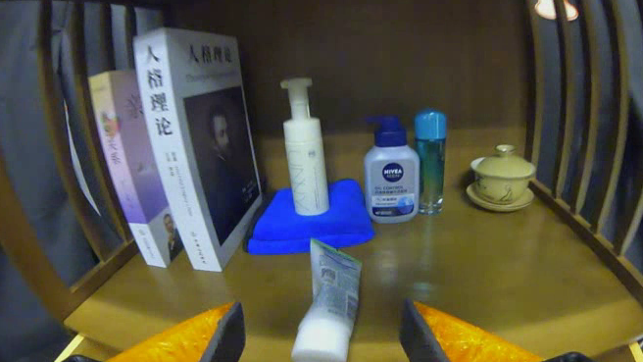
Q: How much further away from here is the surface at column 222, row 1 than the countertop at column 525, row 276 in millimetres?
A: That's about 155 mm.
Q: What distance separates the surface at column 501, row 103 from the surface at column 465, row 306 in millimetres?
A: ~330 mm
Q: What's the as-the-crow-flies distance from the countertop at column 525, row 276 to the surface at column 222, row 1 in millimetres?
A: About 546 mm.
